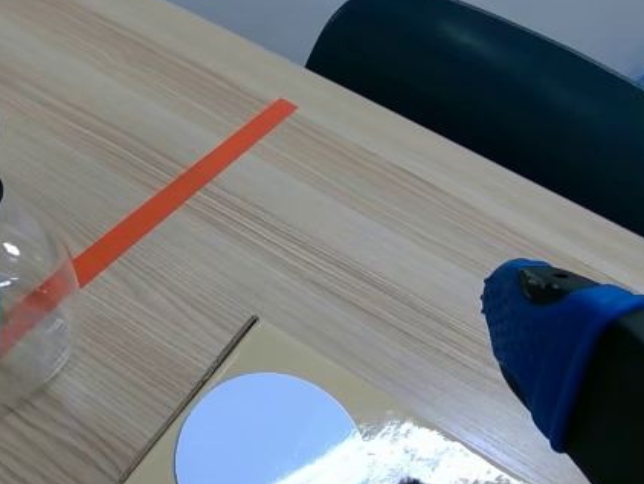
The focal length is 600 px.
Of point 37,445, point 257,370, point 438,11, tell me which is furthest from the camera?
point 438,11

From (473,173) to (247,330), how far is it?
34.9cm

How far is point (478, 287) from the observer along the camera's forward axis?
17.24 inches

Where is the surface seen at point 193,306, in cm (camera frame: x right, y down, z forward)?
(-8.1, 4.0, 37.2)

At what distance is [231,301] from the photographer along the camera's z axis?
38.0cm

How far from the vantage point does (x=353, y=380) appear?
0.776 feet

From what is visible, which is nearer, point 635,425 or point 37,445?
point 635,425

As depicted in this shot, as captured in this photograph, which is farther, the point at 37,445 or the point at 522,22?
the point at 522,22

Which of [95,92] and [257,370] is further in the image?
[95,92]

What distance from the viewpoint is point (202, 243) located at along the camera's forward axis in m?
0.41

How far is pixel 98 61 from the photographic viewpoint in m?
0.53

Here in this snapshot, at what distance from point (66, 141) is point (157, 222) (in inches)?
4.31

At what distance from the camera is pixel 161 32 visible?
583 millimetres

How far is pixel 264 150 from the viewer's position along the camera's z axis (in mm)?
493

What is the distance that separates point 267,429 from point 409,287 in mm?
227

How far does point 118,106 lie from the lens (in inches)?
19.39

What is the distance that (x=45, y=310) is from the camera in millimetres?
279

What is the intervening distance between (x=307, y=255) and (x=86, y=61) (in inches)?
11.03

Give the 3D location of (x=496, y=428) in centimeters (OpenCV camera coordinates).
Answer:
(10.5, 11.3, 36.0)

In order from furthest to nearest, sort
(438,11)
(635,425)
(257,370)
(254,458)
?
1. (438,11)
2. (257,370)
3. (254,458)
4. (635,425)

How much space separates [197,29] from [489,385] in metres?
0.44

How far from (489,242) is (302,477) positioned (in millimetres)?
313

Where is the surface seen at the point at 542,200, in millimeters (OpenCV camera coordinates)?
(191, -35, 528)
